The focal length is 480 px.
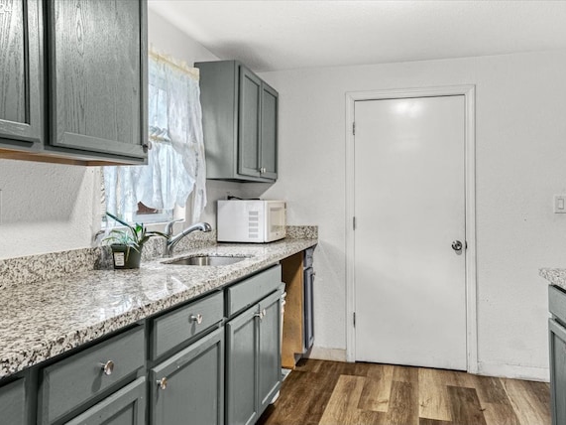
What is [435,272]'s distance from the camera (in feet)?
11.4

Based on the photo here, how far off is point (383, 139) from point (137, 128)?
219cm

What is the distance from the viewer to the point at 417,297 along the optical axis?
139 inches

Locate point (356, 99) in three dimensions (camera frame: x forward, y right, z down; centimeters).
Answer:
(364, 55, -85)

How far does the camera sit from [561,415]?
188cm

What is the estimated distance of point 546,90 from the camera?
10.8 ft

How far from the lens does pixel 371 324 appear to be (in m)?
3.62

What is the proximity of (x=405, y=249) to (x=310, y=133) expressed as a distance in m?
1.13

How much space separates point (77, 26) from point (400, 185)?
2557mm

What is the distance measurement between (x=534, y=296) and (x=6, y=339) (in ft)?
10.7

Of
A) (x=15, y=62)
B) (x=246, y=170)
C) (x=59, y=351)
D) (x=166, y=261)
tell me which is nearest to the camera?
(x=59, y=351)

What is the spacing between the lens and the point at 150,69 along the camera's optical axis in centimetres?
243

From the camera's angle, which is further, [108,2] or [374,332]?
[374,332]

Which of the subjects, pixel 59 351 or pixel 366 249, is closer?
pixel 59 351

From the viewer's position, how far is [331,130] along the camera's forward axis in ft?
12.1

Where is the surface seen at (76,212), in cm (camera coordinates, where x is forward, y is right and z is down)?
(203, -87, 0)

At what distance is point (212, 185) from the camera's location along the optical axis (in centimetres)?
334

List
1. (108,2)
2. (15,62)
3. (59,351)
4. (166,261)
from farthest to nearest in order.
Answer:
(166,261), (108,2), (15,62), (59,351)

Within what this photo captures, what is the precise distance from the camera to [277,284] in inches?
105

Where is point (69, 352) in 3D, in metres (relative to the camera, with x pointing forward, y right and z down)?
(1.11, -0.49, 0.32)

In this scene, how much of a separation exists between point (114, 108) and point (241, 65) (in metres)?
1.48

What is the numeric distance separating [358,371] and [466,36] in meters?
2.34

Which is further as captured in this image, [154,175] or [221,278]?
[154,175]
